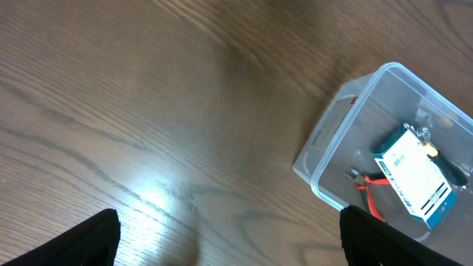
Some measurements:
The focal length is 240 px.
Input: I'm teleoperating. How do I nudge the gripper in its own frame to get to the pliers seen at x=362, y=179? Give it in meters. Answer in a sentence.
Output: The TCP reaches the pliers seen at x=362, y=179 after a tool-frame translation of 0.202 meters right, 0.167 meters down and 0.245 meters forward.
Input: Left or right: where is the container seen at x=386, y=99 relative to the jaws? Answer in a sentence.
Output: In this image, the container seen at x=386, y=99 sits on the gripper's right.
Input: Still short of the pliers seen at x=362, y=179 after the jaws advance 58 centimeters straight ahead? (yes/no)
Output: No.
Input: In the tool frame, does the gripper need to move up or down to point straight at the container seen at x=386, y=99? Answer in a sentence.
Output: In the end effector's frame, pointing straight at the container seen at x=386, y=99 requires the gripper to move down.
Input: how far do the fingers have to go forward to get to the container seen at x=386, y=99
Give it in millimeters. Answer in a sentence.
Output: To be level with the container seen at x=386, y=99, the gripper must still advance 290 millimeters.
